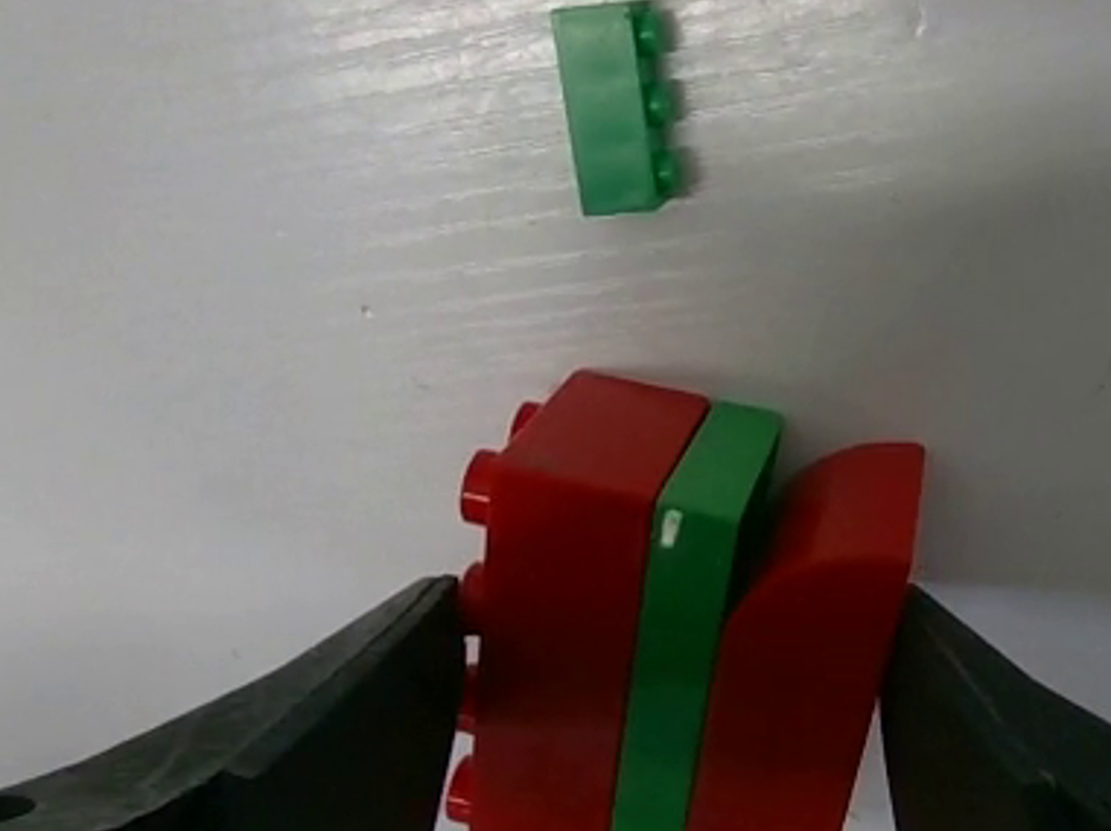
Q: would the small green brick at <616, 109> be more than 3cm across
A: no
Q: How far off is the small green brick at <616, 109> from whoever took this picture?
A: 13.4cm
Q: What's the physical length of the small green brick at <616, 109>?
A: 2.3cm
